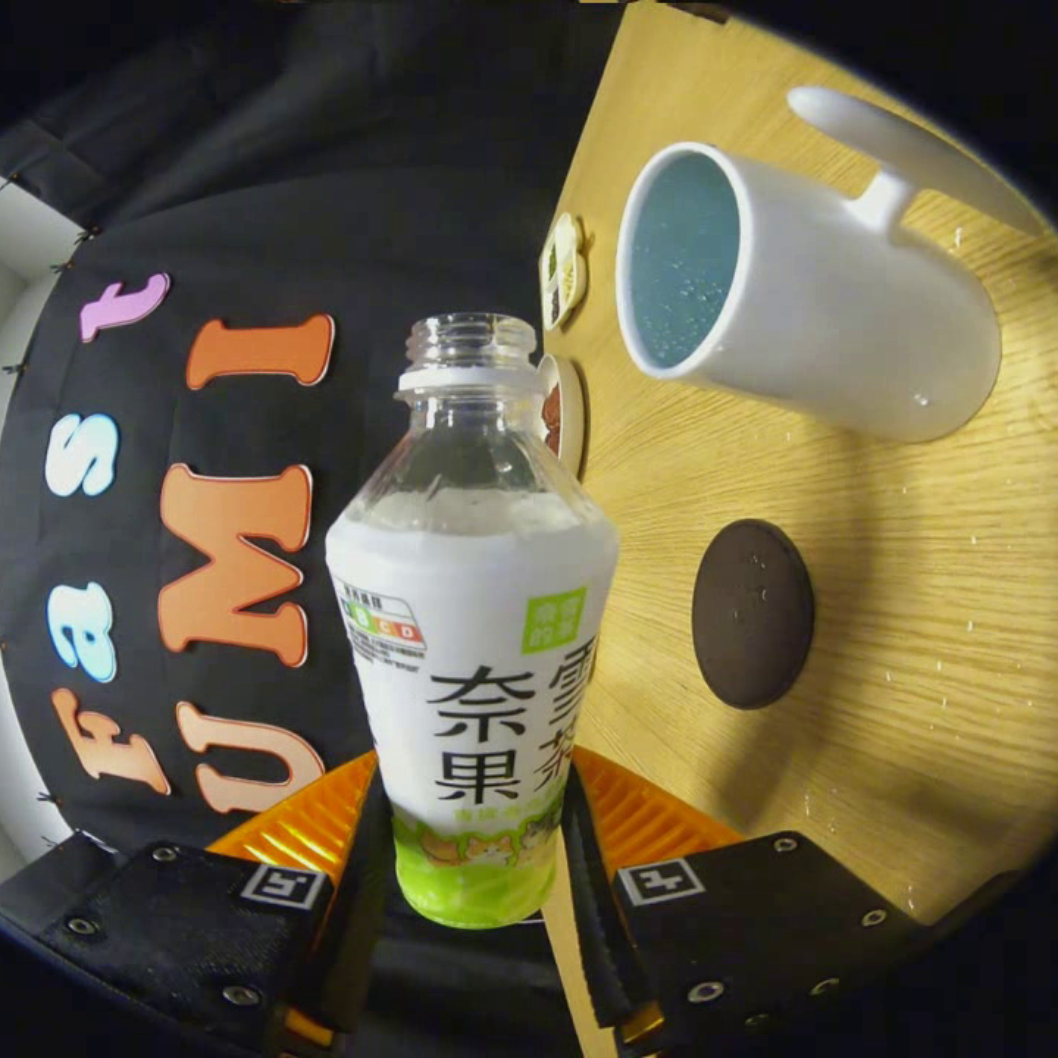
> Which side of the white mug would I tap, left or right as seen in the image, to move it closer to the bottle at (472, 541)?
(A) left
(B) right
B
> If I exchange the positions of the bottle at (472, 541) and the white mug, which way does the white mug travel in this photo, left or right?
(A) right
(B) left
B
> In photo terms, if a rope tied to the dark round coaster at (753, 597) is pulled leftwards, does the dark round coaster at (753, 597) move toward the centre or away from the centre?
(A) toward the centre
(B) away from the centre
A
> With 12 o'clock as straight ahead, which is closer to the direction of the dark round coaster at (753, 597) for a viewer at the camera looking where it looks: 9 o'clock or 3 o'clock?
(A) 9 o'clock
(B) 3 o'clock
B
